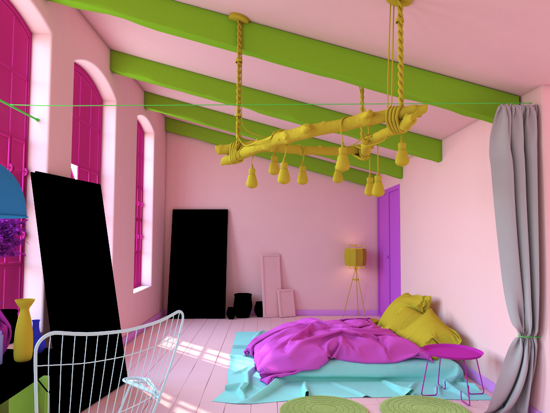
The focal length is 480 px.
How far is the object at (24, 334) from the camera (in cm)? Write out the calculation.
Endpoints: (24, 298), (22, 362)
Real size ≈ 40.3 cm
Size in pixels = sqrt((24 - 22)^2 + (362 - 298)^2) = 64 px
Distance from the camera = focal length * real size / size in pixels = 480 * 40.3 / 64 = 302.2 cm
